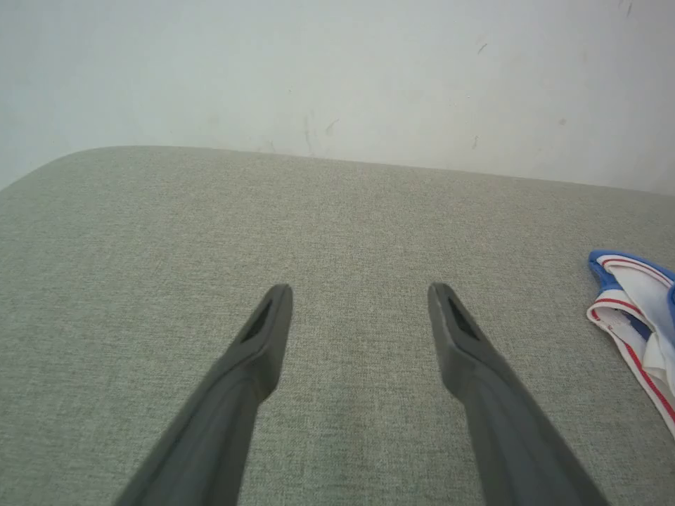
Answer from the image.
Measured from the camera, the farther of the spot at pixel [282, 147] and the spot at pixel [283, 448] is the spot at pixel [282, 147].
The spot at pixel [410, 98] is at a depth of 0.511 m.
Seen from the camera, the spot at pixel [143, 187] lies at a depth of 0.344 m.
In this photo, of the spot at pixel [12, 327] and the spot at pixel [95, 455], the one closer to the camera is the spot at pixel [95, 455].
